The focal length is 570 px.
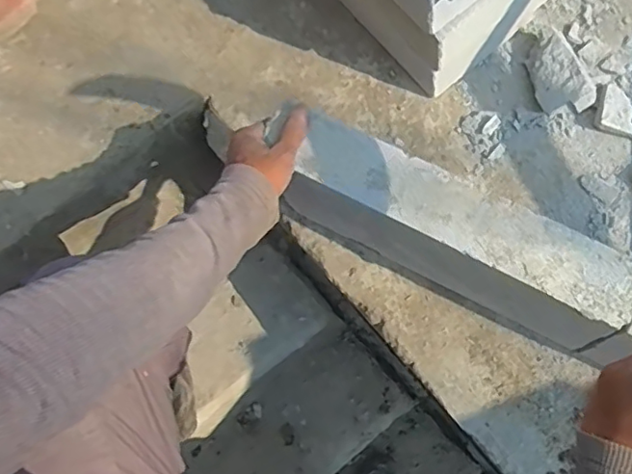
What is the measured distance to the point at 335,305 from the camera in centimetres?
121.1

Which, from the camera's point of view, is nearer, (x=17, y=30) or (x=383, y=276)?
(x=383, y=276)

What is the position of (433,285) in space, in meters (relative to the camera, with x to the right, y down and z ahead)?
(0.163, 0.067, 0.764)

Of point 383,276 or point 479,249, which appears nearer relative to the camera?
point 479,249

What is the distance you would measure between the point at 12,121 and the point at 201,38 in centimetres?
30.3

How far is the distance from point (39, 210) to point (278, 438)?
0.640m

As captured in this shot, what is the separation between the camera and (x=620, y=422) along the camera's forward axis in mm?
304

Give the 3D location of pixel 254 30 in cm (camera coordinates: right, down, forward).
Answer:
(-8.4, -31.2, 92.0)

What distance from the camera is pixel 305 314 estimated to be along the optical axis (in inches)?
41.03

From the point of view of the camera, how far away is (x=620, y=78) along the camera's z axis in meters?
0.784

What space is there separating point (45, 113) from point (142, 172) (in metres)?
0.157

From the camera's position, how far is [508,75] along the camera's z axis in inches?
32.36

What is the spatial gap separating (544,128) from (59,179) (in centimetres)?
70.1

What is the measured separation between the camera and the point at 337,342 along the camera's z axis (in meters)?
1.223

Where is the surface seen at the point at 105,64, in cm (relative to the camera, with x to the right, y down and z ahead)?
(-30.9, -26.0, 95.9)

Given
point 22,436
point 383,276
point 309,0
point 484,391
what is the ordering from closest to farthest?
1. point 22,436
2. point 484,391
3. point 383,276
4. point 309,0

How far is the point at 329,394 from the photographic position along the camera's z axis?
4.000ft

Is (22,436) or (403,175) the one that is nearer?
(22,436)

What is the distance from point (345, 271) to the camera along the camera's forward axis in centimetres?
79.2

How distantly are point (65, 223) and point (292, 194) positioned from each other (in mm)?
355

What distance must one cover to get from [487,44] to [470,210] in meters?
0.348

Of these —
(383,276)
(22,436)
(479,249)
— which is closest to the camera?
(22,436)

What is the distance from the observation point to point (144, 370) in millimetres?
594
